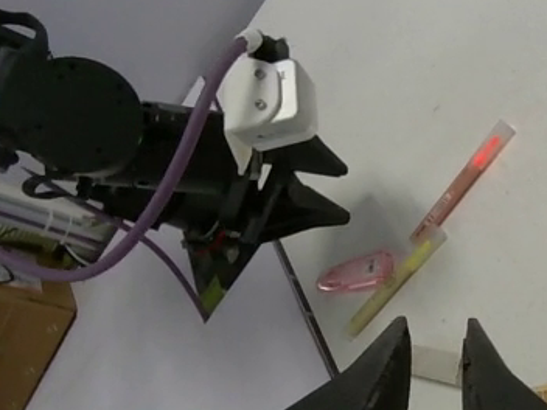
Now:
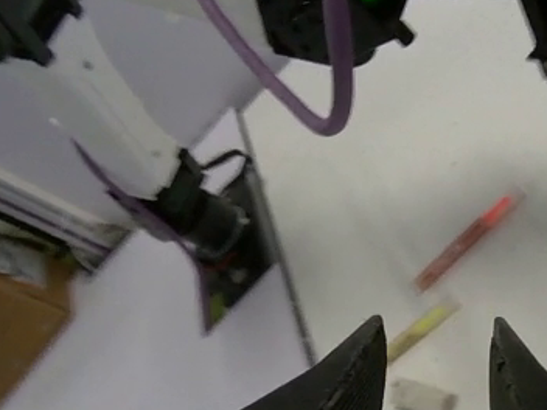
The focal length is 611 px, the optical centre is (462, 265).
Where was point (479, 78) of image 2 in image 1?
[452, 10]
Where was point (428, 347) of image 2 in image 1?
[433, 305]
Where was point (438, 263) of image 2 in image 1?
[433, 218]
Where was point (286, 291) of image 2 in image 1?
[284, 267]
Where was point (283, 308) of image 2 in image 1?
[283, 284]
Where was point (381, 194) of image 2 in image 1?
[365, 151]
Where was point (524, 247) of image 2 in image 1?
[522, 190]
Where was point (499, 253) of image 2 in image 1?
[496, 200]
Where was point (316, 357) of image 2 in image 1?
[323, 334]
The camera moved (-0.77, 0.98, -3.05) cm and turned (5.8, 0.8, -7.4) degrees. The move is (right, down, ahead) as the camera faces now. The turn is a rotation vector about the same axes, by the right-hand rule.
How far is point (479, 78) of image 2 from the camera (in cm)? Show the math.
Match in image 1: (452, 10)
Lens distortion: small
Corrected for the turn = (452, 10) rotated by (-5.8, -0.8, 7.4) degrees = (472, 80)
Parallax in x = 472 - 479 = -7 px, too small to triangulate
Depth by eye ~ 59.5 cm
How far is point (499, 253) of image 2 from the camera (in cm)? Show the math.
Match in image 1: (496, 200)
Lens distortion: small
Corrected for the turn = (496, 200) rotated by (-5.8, -0.8, 7.4) degrees = (491, 266)
Parallax in y = 266 - 253 = 13 px
Pixels from centre = 266 - 265 = 1 px
Depth = (focal length * move down - pixels from centre * move ahead) / parallax = (611 * 0.98 - 1 * (-3.05)) / 13 = (598.78 - (-3.05)) / 13 = 601.83 / 13 = 46.3 cm
